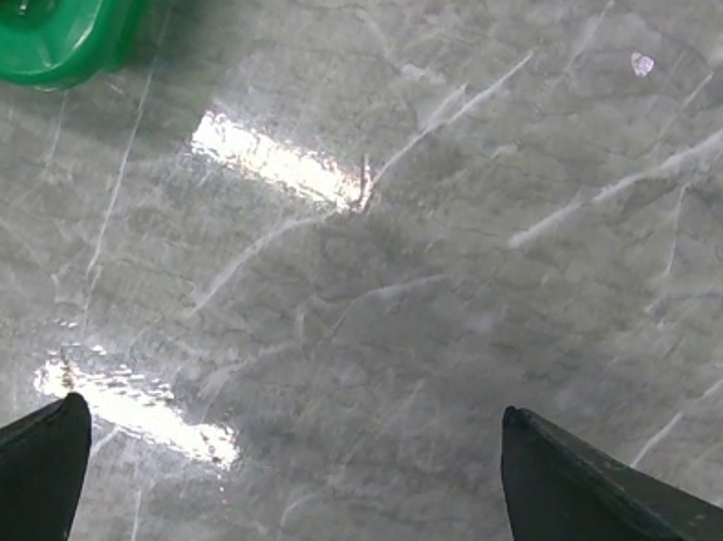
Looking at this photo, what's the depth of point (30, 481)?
I'd say 0.114 m.
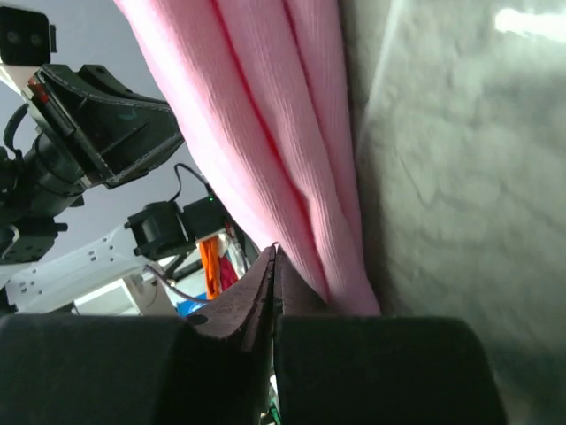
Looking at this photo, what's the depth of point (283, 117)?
I'd say 0.075 m.
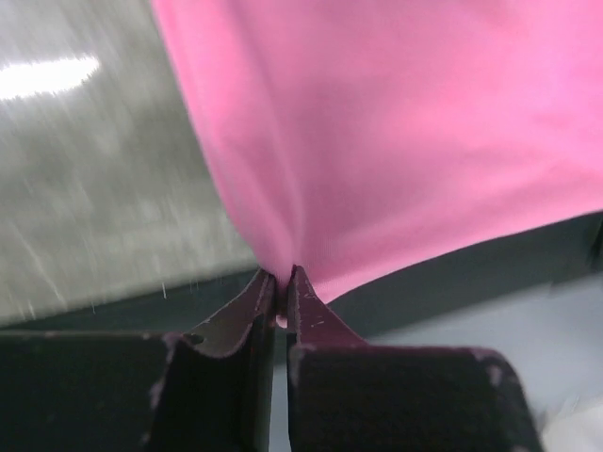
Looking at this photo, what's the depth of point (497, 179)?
I'd say 0.202 m.
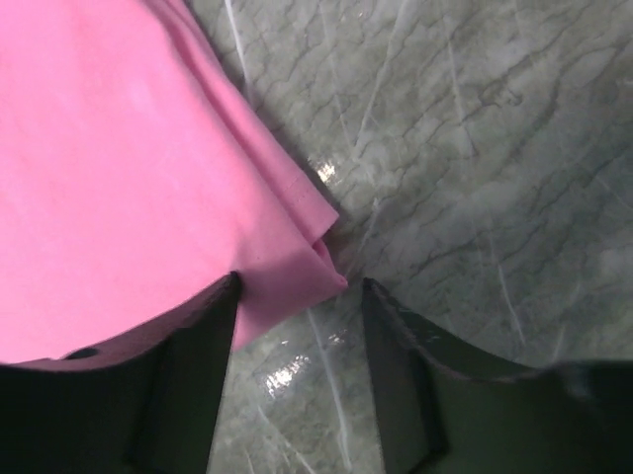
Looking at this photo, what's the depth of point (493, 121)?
I'd say 0.132 m.
